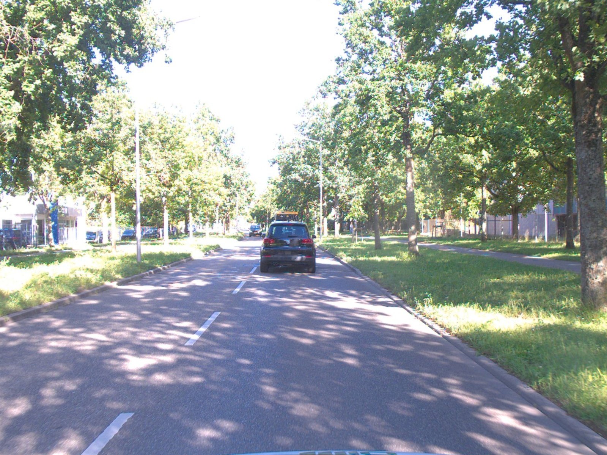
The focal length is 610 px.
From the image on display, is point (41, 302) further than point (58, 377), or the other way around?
point (41, 302)

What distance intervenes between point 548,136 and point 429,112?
6990 mm

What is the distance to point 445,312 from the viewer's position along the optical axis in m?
9.82

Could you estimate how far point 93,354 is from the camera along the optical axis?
24.7ft

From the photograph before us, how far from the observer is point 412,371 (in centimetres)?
658

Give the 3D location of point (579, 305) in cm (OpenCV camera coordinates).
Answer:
(441, 119, 971)

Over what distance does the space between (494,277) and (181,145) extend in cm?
2637

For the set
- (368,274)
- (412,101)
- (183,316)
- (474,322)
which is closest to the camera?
(474,322)

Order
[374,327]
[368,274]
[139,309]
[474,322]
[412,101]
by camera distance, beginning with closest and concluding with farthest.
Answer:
[474,322]
[374,327]
[139,309]
[368,274]
[412,101]

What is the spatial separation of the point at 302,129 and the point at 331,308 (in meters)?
47.6

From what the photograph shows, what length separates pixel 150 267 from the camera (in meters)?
21.7

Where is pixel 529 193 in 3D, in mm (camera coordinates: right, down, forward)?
(14993, -2133, 40245)

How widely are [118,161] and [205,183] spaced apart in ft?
45.2

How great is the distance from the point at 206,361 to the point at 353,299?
20.9 feet

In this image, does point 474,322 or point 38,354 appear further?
point 474,322

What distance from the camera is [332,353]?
7364mm

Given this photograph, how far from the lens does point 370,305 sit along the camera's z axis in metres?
12.0

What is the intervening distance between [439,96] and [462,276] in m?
10.2

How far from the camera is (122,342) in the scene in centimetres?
823

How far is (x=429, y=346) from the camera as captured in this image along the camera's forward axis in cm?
795

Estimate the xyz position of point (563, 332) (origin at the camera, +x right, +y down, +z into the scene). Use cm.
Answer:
(328, 126, 767)

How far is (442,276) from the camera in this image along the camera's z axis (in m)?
16.2
